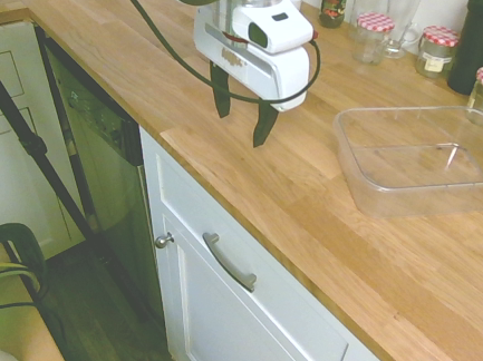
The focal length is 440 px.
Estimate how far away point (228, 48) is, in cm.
57.2
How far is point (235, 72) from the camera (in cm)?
57.9
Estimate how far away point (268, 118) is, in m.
0.59
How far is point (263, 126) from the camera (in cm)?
59.4
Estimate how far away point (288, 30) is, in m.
0.49
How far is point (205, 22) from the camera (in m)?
0.59
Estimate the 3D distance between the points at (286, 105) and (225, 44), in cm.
12.4
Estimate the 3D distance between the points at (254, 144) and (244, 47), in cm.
14.5
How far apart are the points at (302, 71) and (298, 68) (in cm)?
1.0
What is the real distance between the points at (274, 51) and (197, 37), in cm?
17.9
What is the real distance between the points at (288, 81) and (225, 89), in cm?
16.6
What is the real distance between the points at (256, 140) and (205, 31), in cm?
16.6
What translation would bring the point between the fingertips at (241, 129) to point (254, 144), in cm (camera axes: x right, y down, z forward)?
2.2, 2.1, -3.3
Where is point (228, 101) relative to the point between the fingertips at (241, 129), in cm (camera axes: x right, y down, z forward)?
-2.1, -4.2, 0.7
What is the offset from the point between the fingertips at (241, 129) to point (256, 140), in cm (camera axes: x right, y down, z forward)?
2.4, 1.6, -3.8
